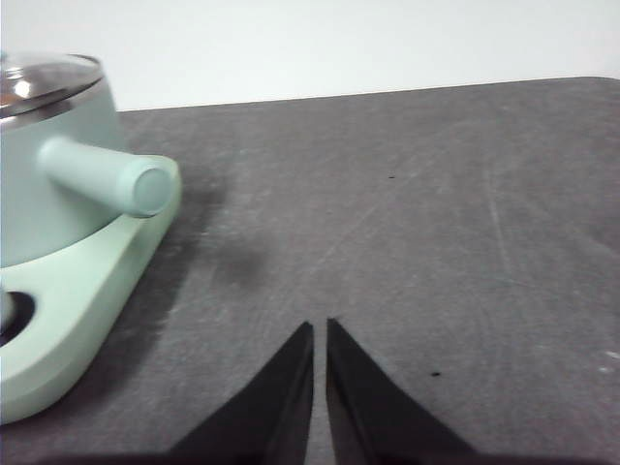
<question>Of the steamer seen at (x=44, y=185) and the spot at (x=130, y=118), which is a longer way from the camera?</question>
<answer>spot at (x=130, y=118)</answer>
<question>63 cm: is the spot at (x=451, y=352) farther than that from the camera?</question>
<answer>no</answer>
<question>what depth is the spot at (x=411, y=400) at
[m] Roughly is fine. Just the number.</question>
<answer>0.08</answer>
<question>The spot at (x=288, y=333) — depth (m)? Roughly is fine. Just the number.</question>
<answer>0.28</answer>
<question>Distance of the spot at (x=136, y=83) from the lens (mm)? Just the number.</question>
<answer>686</answer>
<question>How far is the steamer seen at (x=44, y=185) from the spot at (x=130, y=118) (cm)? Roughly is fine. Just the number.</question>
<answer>46</answer>
